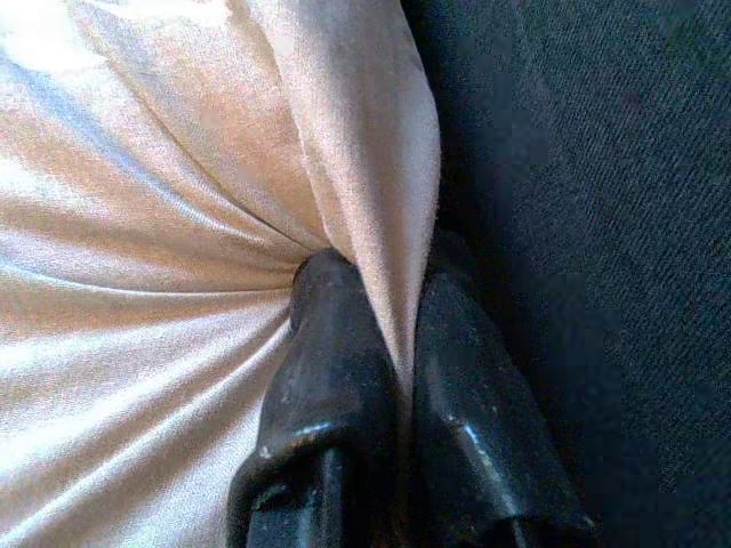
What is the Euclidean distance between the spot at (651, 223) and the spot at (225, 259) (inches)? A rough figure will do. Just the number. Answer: 3
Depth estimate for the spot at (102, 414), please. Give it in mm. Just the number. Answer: 88
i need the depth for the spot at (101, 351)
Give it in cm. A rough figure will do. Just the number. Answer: 9
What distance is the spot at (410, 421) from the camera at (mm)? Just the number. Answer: 61
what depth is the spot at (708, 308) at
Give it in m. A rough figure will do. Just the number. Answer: 0.08
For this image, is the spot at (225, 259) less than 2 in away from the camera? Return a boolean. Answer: False
